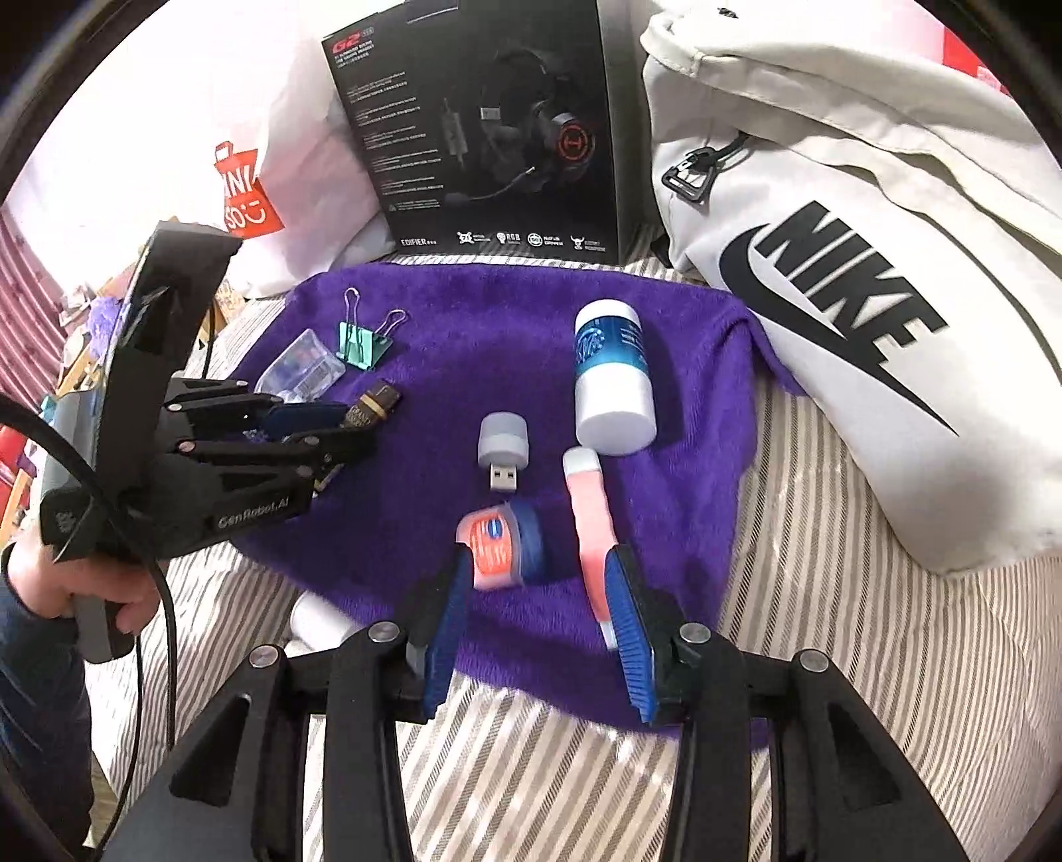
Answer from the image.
> the depth at the white cylinder at (614, 390) (centimeters)? No need to be exact. Digits only.
17
> I'm about to grab the white cylinder at (614, 390). How wide is it (centimeters)? No need to be exact. Digits only.
3
> How far away from the viewer does the purple towel at (484, 342) sit (centimeters)? No need to be exact. Digits only.
25
> How long would a straight line from the white cylinder at (614, 390) to the purple towel at (484, 342) be (centimeters)? No need to be exact. Digits only.
11
